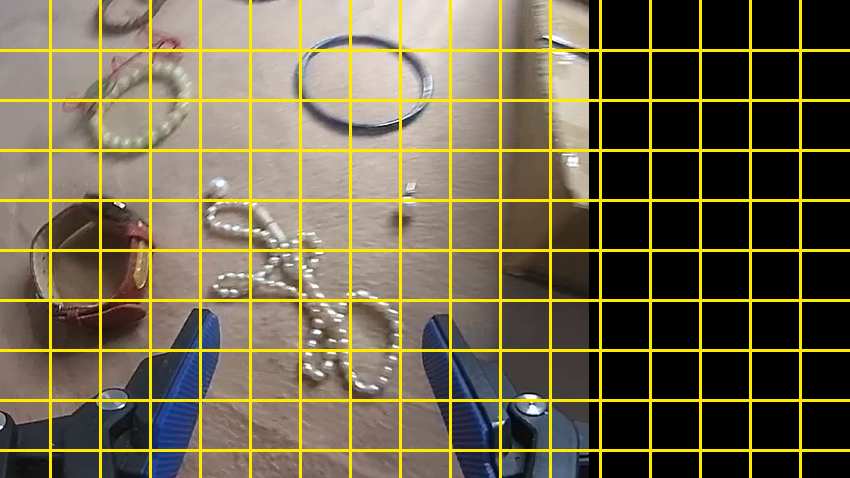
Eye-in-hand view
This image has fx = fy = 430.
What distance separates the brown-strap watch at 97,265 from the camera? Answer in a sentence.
The camera is 18.3 centimeters from the brown-strap watch at 97,265.

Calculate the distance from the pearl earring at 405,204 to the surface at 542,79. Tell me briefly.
7.8 centimeters

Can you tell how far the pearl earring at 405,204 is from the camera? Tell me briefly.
17.9 centimeters, roughly.

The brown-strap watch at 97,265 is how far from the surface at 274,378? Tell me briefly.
approx 9.5 centimeters

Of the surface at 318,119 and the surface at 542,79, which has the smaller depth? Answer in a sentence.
I'd say the surface at 542,79.

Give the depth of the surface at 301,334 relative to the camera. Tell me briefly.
16.6 centimeters or so.

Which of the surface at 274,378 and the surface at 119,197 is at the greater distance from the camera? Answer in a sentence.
The surface at 119,197 is farther.

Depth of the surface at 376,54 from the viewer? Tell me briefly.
Roughly 22.4 centimeters from the viewpoint.

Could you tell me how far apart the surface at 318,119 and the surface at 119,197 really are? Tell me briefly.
approx 10.6 centimeters

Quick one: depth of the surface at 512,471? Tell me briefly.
6.2 centimeters.

